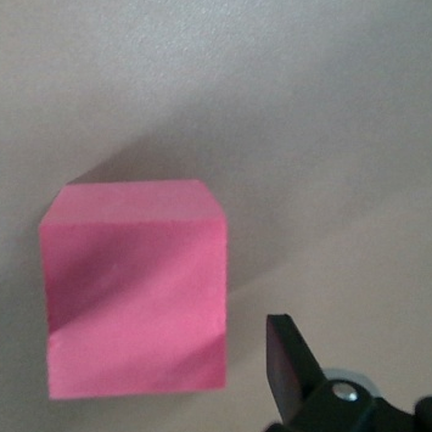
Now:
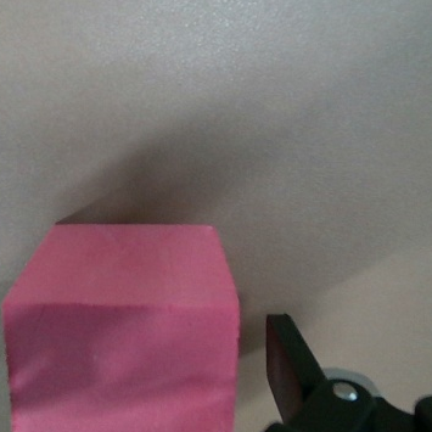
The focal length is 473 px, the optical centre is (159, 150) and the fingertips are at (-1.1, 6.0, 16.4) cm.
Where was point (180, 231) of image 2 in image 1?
[174, 183]
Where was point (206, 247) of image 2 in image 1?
[196, 190]
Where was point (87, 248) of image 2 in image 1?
[98, 196]
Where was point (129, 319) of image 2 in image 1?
[140, 234]
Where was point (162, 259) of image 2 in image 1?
[161, 198]
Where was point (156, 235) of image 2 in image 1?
[154, 186]
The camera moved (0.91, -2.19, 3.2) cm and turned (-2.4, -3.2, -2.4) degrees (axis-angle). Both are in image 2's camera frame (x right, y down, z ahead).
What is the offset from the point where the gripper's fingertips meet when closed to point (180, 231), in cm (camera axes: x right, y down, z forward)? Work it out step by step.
Same point in image 1: (174, 183)
Lens distortion: small
With the camera's turn undone = (174, 183) rotated by (2.4, 3.2, 2.4) degrees = (199, 164)
Disparity in y = 164 − 231 = -67 px
Pixels from centre = 164 − 150 = 14 px
Depth = (focal length × move down − pixels from centre × move ahead) / disparity = (473 × (-2.19) − 14 × 3.2) / (-67) = (-1035.87 − 44.8) / (-67) = -1080.67 / (-67) = 16.1 cm
Right of the camera = (x − centre x) × depth / focal length = (180 − 159) × 16.1 / 473 = 0.7 cm
Down from the camera = (y − centre y) × depth / focal length = (231 − 150) × 16.1 / 473 = 2.8 cm
Offset = (right, down, depth) − fingertips = (0.7, 2.8, 16.1) − (-1.1, 6.0, 16.4) = (1.8, -3.2, -0.3) cm
Between the fingers? no
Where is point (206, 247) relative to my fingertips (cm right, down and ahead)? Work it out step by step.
Same point in image 1: (196, 190)
Lens distortion: small
With the camera's turn undone = (196, 190) rotated by (2.4, 3.2, 2.4) degrees = (221, 172)
Disparity in y = 172 − 247 = -75 px
Pixels from centre = 172 − 150 = 22 px
Depth = (focal length × move down − pixels from centre × move ahead) / disparity = (473 × (-2.19) − 22 × 3.2) / (-75) = (-1035.87 − 70.4) / (-75) = -1106.27 / (-75) = 14.8 cm
Right of the camera = (x − centre x) × depth / focal length = (206 − 159) × 14.8 / 473 = 1.5 cm
Down from the camera = (y − centre y) × depth / focal length = (247 − 150) × 14.8 / 473 = 3.0 cm
Offset = (right, down, depth) − fingertips = (1.5, 3.0, 14.8) − (-1.1, 6.0, 16.4) = (2.6, -3.0, -1.6) cm
Between the fingers? no
